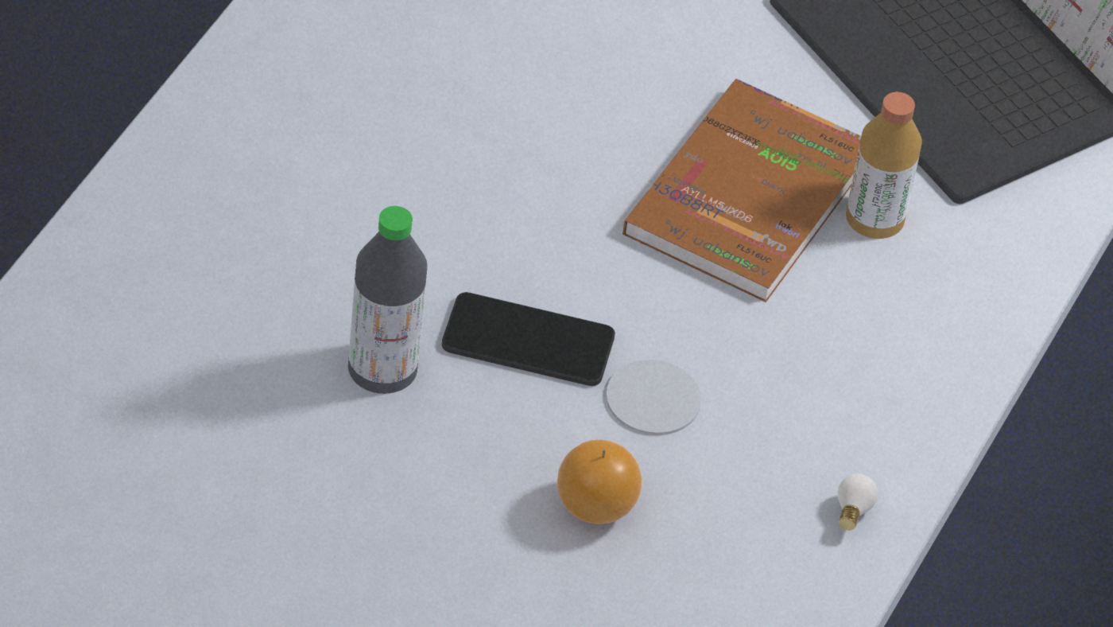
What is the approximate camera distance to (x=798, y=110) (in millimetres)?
4258

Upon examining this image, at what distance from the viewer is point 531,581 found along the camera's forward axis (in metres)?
3.870

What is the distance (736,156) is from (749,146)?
2.0 cm

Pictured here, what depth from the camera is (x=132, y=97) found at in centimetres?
520.2

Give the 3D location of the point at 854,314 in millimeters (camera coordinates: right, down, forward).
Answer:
(282, 1, 4114)

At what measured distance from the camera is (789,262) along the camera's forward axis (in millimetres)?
4136

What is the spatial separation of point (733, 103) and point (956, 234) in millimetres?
257

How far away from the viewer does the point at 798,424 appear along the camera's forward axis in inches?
158.19

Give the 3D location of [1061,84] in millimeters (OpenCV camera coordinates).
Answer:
(504, -228, 4324)

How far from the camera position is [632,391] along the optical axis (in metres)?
4.022

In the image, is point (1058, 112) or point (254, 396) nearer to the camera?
point (254, 396)

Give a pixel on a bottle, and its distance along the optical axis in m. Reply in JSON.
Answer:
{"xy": [885, 169], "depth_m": 4.110}

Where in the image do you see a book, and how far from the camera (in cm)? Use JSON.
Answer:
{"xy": [747, 190], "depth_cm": 418.1}

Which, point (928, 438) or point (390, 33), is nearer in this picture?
point (928, 438)

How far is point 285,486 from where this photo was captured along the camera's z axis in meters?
3.916

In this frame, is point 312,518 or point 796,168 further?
point 796,168

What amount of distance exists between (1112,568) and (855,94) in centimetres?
81.4

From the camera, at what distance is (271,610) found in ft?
12.542

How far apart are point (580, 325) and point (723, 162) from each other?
0.825 ft
